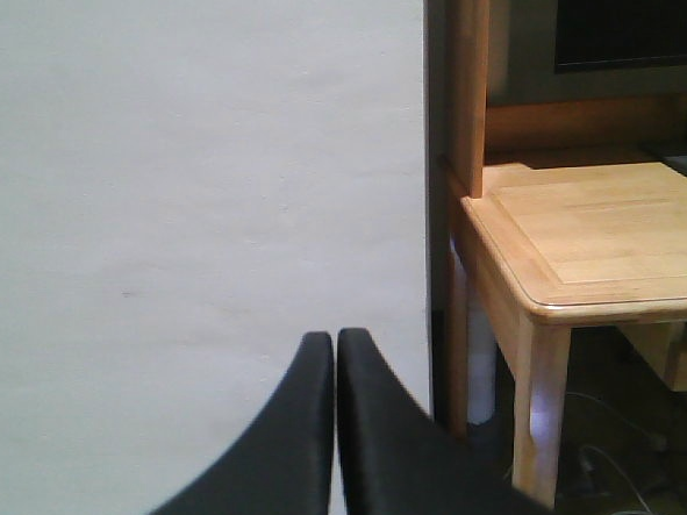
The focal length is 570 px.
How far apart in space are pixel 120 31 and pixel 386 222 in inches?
16.94

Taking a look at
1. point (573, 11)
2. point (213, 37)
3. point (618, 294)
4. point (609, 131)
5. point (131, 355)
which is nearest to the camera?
point (618, 294)

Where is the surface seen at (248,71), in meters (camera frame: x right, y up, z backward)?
(-0.123, 0.241, -0.736)

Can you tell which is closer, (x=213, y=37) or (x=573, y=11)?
(x=213, y=37)

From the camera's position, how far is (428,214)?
0.819 meters

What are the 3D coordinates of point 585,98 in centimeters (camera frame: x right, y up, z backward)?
(41.8, 27.6, -100.1)

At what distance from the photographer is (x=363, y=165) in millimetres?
789

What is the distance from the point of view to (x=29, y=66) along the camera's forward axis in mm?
731

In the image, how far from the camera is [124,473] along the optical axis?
1.039 meters

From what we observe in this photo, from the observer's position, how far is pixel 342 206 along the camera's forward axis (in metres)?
0.815

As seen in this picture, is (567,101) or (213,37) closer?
(213,37)

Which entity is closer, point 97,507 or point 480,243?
point 480,243

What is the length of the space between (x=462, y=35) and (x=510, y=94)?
24.4 centimetres

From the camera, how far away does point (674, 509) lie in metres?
1.209

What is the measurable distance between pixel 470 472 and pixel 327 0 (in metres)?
0.718

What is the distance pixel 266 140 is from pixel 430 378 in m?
0.461

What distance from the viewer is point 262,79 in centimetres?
74.0

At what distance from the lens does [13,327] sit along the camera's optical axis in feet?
2.966

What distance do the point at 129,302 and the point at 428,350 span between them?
465 millimetres

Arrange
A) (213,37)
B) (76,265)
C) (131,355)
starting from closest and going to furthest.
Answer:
(213,37) → (76,265) → (131,355)

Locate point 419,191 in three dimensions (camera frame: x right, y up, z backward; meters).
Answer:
(0.106, 0.093, -0.803)

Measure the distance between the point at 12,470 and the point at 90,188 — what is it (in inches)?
22.64

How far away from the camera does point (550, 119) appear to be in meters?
0.985
